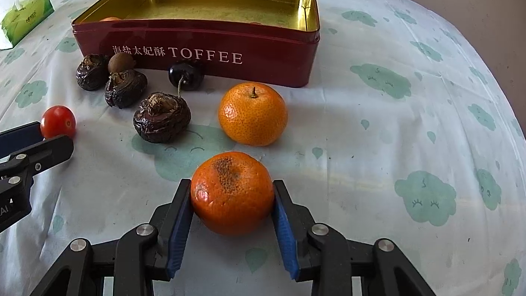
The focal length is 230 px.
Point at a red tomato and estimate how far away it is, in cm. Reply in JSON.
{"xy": [57, 121], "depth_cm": 13.6}
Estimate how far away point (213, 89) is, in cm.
18.0
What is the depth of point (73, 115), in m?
0.15
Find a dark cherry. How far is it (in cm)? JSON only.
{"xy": [190, 70], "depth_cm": 16.5}
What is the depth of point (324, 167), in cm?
13.7
